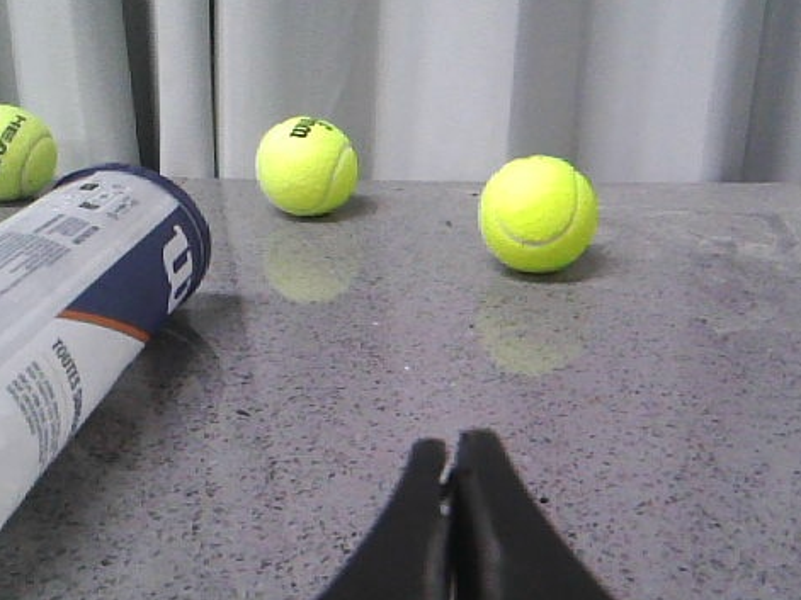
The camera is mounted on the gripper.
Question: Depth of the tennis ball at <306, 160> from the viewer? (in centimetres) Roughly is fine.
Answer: 54

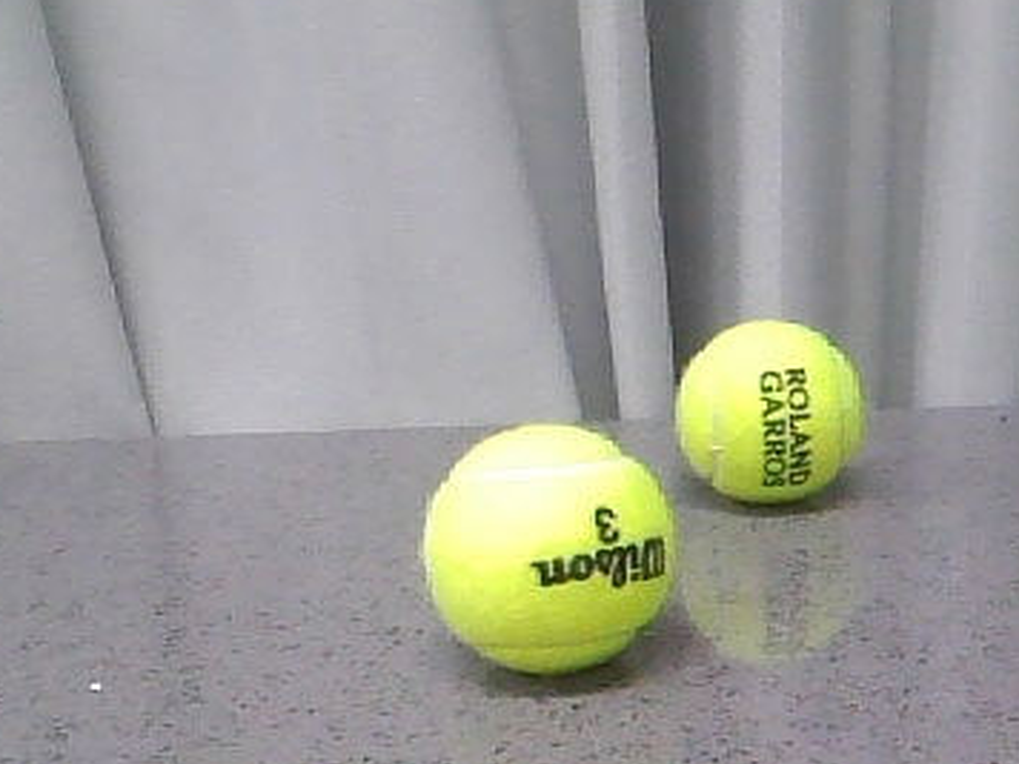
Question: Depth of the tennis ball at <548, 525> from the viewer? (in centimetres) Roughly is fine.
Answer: 36

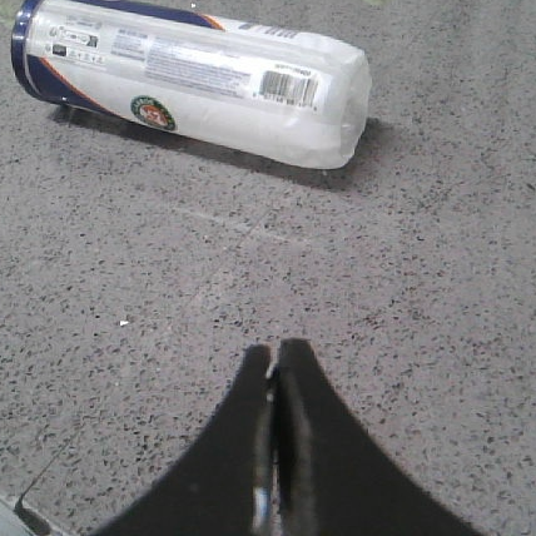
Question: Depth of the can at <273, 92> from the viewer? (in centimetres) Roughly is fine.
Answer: 33

